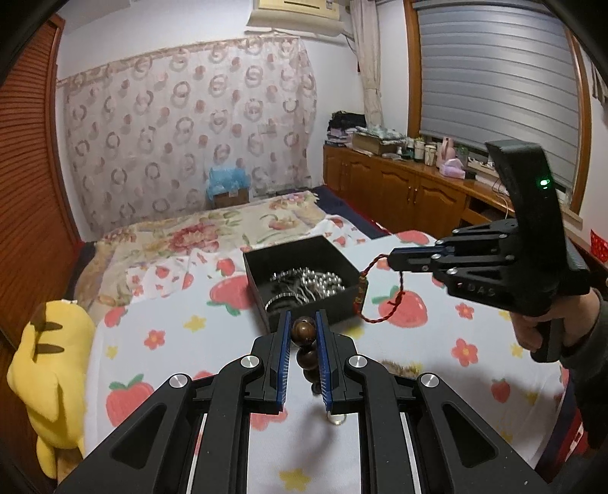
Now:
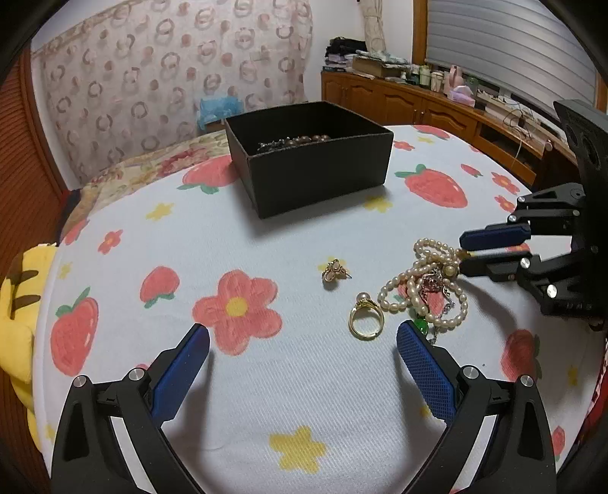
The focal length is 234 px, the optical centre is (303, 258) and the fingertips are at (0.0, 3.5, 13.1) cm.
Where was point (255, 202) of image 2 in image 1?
[270, 333]
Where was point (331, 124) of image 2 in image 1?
[326, 259]
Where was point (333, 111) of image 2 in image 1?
[328, 248]
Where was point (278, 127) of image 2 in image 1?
[286, 262]
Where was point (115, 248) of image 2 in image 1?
[161, 347]
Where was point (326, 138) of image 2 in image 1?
[321, 284]
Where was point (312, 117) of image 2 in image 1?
[312, 252]
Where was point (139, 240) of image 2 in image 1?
[181, 345]
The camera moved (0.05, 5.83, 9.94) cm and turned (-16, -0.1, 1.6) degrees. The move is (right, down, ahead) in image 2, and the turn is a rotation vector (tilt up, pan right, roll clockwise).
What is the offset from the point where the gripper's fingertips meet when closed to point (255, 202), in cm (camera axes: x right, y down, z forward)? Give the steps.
Match in image 1: (270, 333)
Lens distortion: too large to triangulate
Depth ≈ 17.2 cm
Right of the camera ≈ -3.6 cm
Down from the camera ≈ -4.3 cm
From the fingertips = (right, down, depth) − fingertips = (-3.6, -4.3, 17.2) − (0.0, 3.5, 13.1) = (-3.6, -7.8, 4.1) cm
Between the fingers? no
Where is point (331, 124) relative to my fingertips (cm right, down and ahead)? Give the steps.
Match in image 1: (326, 259)
Lens distortion: too large to triangulate
Depth ≈ 24.9 cm
Right of the camera ≈ 3.3 cm
Down from the camera ≈ -16.3 cm
From the fingertips = (right, down, depth) − fingertips = (3.3, -16.3, 24.9) − (0.0, 3.5, 13.1) = (3.3, -19.8, 11.8) cm
Between the fingers? no
